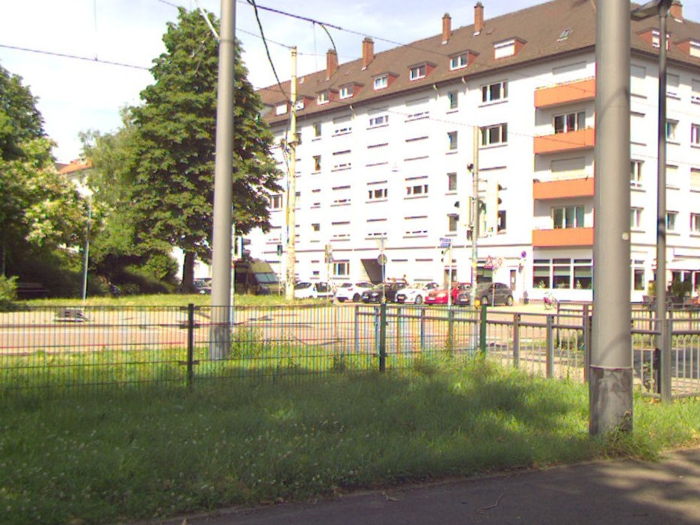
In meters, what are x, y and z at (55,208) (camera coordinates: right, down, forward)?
(-12.23, -2.15, 30.50)

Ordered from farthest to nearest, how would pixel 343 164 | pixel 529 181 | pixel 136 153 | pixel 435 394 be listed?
pixel 343 164 → pixel 529 181 → pixel 136 153 → pixel 435 394

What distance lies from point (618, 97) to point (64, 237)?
31736 mm

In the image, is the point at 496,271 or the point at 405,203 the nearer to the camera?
the point at 496,271

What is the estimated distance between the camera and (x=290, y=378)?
9.12 meters

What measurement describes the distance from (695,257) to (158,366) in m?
40.6

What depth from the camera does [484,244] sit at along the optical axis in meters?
50.9

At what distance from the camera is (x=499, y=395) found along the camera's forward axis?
8.05 metres

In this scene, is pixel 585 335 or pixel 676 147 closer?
pixel 585 335

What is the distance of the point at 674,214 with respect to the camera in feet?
160

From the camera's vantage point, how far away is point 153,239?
1587 inches

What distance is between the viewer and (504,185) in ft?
163

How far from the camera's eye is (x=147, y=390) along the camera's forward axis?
26.7 ft

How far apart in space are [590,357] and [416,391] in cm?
225

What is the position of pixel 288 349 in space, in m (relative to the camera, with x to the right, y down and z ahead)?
(-1.12, 1.52, 13.31)

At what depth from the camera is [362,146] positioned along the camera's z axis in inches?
2356

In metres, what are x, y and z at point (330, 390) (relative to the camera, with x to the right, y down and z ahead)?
(-0.23, 1.39, 8.29)

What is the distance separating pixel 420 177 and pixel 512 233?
9320mm

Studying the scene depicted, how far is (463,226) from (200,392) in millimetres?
8261

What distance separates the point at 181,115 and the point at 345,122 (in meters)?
24.4

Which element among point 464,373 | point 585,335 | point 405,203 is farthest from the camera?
point 405,203

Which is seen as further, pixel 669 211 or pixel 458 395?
pixel 669 211

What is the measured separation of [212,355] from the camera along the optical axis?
37.6 ft
